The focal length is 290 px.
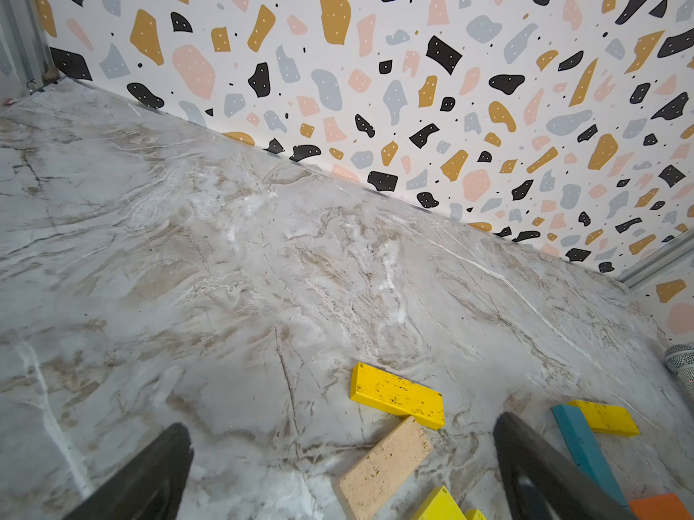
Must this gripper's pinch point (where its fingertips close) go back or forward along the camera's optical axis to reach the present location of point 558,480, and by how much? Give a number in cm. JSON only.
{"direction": "back", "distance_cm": 2.4}

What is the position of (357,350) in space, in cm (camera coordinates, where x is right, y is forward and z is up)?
(0.9, 29.4, -8.6)

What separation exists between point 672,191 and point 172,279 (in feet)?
2.77

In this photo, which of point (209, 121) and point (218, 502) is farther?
point (209, 121)

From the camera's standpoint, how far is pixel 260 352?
25.2cm

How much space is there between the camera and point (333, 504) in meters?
0.20

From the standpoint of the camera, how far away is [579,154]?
52.8 cm

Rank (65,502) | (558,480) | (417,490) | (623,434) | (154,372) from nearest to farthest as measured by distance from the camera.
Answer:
(558,480) < (65,502) < (154,372) < (417,490) < (623,434)

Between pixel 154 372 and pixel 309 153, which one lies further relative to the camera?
pixel 309 153

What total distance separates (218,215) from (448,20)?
14.73 inches

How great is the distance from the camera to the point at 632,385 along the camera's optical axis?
1.480 feet

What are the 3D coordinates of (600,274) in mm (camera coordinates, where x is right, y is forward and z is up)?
(603, 733, -33)

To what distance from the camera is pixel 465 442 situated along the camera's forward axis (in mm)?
278

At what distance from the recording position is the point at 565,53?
0.43 metres

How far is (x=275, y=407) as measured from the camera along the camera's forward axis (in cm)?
22.8

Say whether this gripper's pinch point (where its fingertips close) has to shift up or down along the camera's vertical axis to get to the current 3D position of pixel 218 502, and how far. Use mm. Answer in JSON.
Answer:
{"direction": "down", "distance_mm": 92}

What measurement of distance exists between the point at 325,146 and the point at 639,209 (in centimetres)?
62.4

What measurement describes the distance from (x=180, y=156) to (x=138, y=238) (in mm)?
146

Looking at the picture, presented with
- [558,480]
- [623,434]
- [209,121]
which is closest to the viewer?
[558,480]

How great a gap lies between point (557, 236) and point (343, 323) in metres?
0.57

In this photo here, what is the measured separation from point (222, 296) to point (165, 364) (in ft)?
0.24

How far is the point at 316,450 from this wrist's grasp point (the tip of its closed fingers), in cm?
15.5

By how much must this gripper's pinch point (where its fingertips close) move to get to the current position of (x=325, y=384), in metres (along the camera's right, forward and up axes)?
(-0.015, 0.165, -0.051)

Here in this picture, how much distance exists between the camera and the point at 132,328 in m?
0.22

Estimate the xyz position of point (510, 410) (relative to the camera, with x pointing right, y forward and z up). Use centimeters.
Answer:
(17.8, 32.5, -15.5)

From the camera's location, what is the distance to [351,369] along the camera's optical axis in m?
0.28
